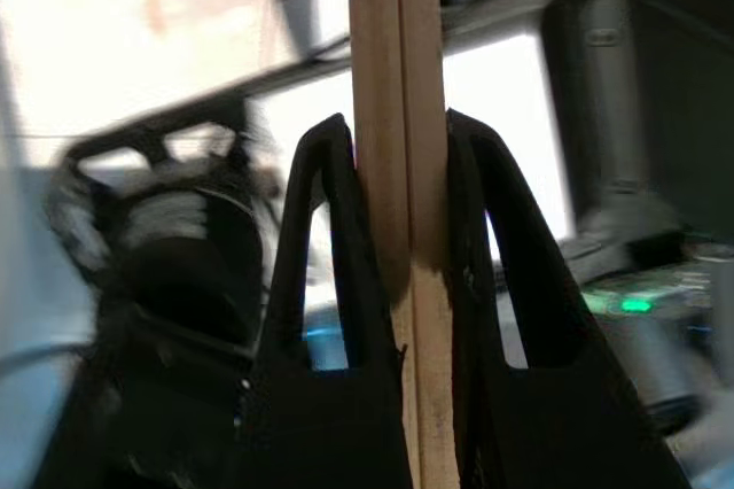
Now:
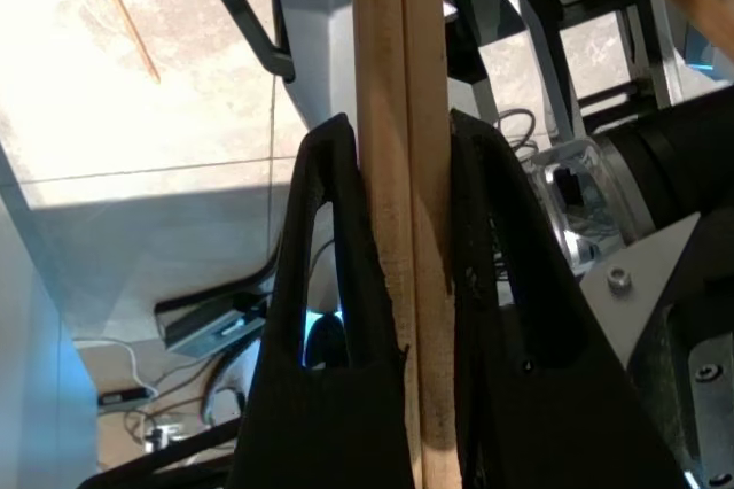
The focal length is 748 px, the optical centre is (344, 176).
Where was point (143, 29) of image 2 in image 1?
out of view
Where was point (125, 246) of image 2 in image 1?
hidden
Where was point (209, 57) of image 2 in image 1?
[211, 20]
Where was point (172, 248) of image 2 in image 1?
hidden
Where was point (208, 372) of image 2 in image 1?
hidden
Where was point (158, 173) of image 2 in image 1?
hidden
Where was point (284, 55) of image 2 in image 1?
out of view
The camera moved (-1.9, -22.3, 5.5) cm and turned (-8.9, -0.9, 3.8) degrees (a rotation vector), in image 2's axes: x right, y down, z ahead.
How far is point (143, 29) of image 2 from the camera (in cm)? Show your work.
Same point in image 1: out of view, so can't triangulate
Depth ≈ 92.2 cm
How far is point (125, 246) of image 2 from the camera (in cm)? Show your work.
Same point in image 1: hidden, so can't triangulate
Depth ≈ 132.0 cm
